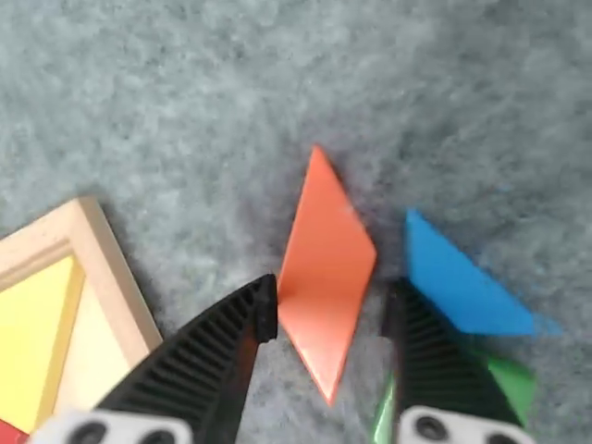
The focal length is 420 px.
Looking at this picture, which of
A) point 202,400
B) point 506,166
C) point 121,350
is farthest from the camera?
point 121,350

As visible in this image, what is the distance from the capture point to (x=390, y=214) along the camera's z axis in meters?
0.12

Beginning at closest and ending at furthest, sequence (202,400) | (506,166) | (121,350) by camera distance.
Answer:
(202,400) < (506,166) < (121,350)

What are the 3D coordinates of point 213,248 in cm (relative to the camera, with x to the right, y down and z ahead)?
(-3.0, 0.8, 13.5)

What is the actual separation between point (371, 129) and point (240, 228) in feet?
0.17

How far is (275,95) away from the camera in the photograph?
0.13 metres

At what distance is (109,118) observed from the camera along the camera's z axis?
13.9 centimetres

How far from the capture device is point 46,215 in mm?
138

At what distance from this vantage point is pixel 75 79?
0.14 m

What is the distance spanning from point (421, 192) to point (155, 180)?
0.09m

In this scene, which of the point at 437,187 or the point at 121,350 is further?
the point at 121,350

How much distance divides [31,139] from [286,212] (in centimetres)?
9.6

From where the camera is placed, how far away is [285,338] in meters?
0.13

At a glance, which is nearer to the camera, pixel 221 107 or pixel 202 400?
pixel 202 400

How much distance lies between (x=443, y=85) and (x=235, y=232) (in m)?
0.07

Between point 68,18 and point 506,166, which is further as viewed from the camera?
point 68,18

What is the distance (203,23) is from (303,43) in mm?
33

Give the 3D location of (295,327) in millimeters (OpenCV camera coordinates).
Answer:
(-3, 32, 128)

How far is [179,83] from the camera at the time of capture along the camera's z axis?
133 mm

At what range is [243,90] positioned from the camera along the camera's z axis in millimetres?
128

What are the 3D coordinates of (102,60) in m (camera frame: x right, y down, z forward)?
(-0.067, -0.053, 0.138)

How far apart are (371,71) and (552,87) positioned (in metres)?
0.05

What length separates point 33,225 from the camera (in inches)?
5.49
